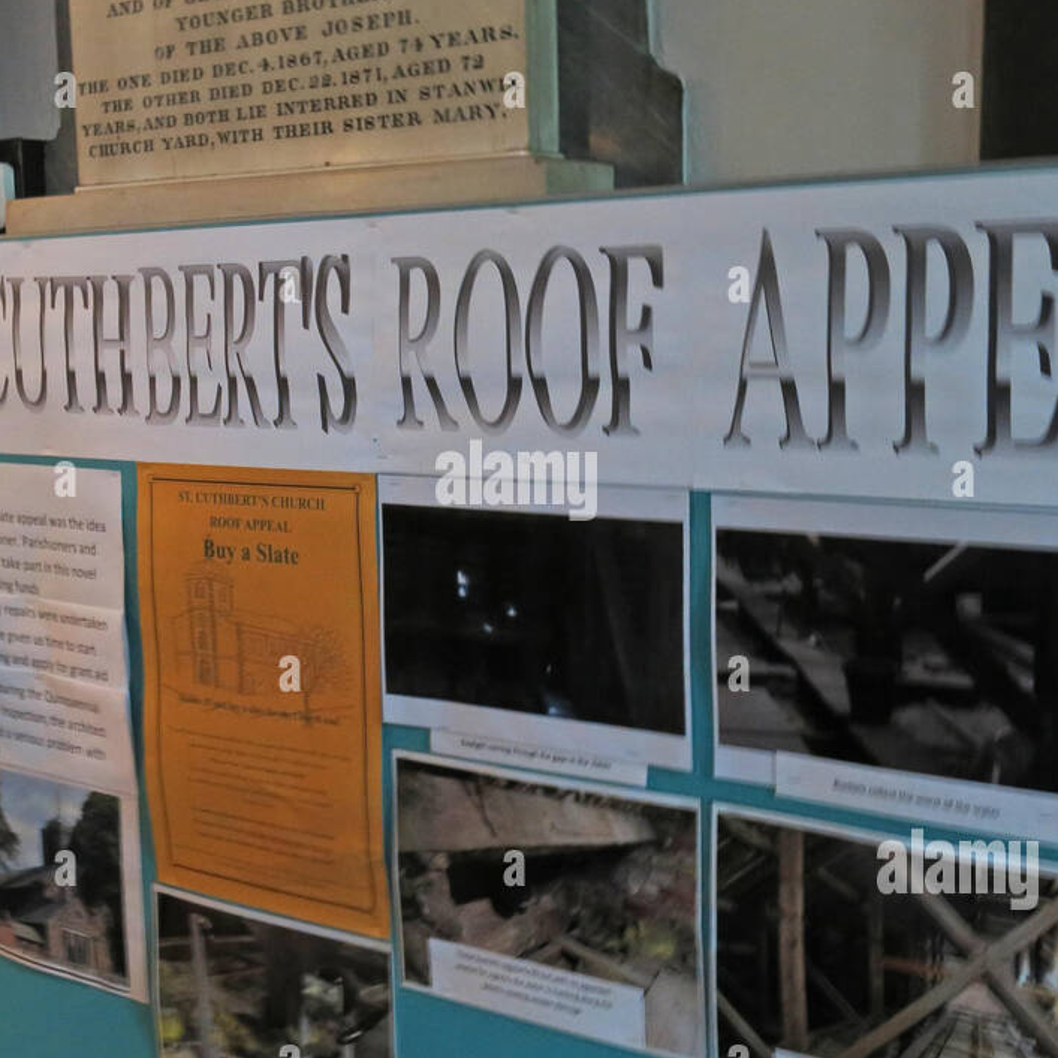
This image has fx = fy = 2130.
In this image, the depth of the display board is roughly 1.29 m.
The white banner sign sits 1.25 m from the camera.
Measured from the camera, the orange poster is 1.45 m away.
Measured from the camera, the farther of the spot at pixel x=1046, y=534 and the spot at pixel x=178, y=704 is the spot at pixel x=178, y=704.
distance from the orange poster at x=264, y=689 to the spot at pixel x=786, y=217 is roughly 0.50 m
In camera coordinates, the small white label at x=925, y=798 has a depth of 1.19 m.
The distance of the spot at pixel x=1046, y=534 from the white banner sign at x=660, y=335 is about 0.26 m.
